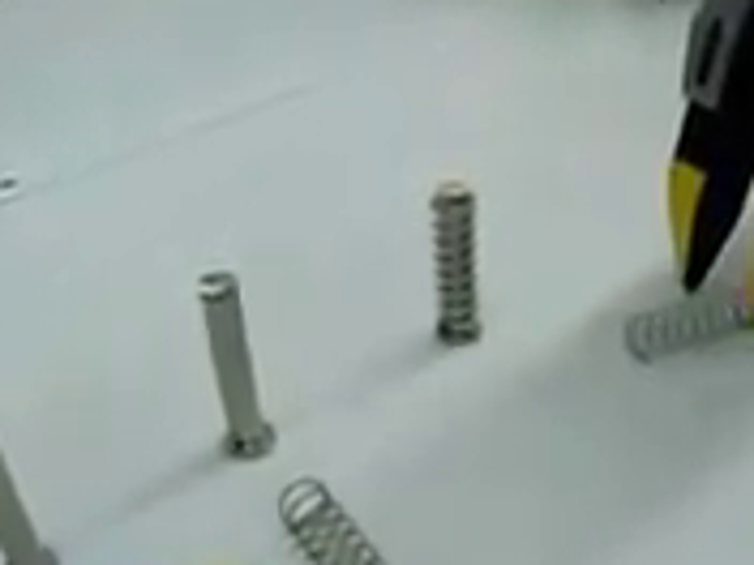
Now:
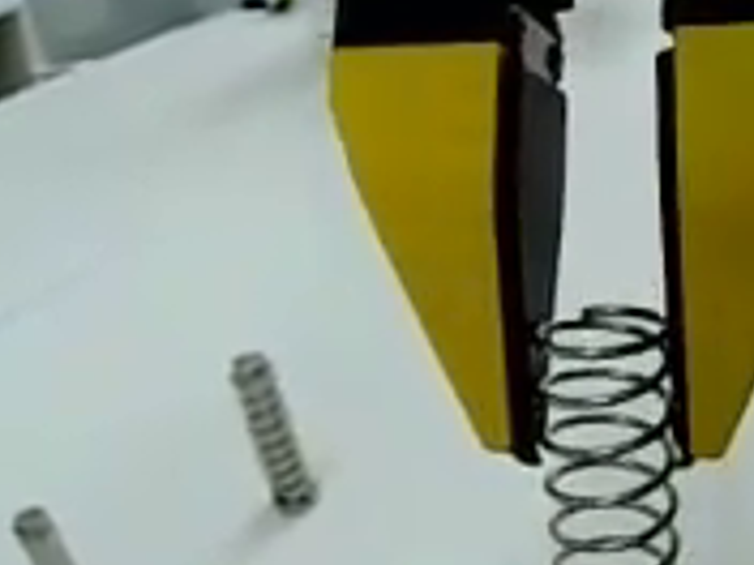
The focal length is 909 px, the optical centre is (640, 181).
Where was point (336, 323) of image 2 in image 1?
[517, 193]
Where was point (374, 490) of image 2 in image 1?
[538, 338]
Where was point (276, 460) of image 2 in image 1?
[451, 288]
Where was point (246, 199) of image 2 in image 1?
[437, 74]
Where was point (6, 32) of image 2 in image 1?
out of view
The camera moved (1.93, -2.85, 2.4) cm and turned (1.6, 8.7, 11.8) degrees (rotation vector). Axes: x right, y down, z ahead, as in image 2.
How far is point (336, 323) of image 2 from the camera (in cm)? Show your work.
Match in image 1: (517, 193)
Lens distortion: too large to triangulate
Depth by eye: about 39.5 cm
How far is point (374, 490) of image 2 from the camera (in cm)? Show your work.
Match in image 1: (538, 338)
Lens distortion: too large to triangulate
Depth by eye: about 28.6 cm
